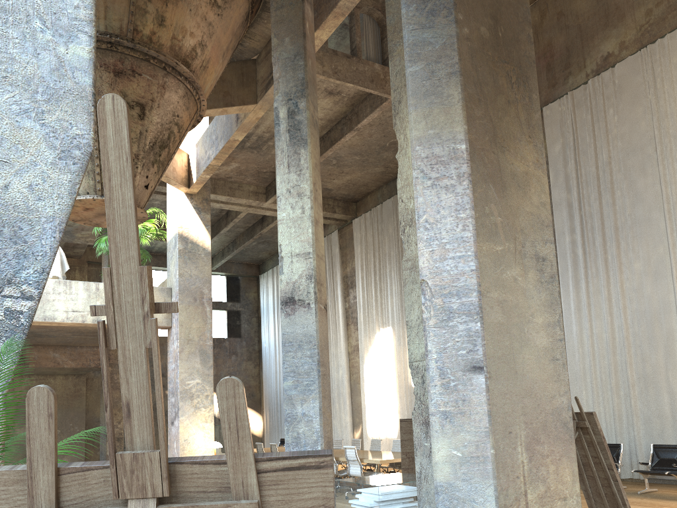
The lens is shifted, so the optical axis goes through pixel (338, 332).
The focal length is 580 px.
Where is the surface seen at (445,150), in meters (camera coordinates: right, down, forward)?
(0.61, -1.03, 3.30)

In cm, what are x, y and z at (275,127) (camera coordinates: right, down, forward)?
(-55, -179, 507)

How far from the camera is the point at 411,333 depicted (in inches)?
179

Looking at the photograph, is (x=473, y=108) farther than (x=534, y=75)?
No

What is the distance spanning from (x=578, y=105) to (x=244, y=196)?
10475 mm

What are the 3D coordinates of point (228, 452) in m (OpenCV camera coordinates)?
(-0.19, 0.20, 0.98)

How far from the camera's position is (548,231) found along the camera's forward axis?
4.72 metres

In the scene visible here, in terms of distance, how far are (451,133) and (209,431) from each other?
25.6 ft

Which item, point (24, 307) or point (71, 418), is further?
point (71, 418)

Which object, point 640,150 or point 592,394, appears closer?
point 640,150

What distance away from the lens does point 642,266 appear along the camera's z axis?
11.6 m

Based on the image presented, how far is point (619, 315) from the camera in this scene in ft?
39.6

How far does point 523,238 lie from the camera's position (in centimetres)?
455

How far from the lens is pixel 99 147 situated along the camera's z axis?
523cm

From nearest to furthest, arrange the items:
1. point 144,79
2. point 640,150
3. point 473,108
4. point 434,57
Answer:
point 434,57, point 473,108, point 144,79, point 640,150

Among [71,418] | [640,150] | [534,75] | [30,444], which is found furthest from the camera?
[71,418]

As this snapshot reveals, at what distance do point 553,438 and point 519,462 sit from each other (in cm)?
41

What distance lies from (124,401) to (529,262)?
4084 millimetres

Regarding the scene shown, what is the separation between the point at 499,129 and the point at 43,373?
22.7 metres

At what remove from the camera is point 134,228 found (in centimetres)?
93

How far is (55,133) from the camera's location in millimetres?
2682

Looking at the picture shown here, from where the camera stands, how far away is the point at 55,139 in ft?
8.78

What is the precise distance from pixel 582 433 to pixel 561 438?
605 millimetres
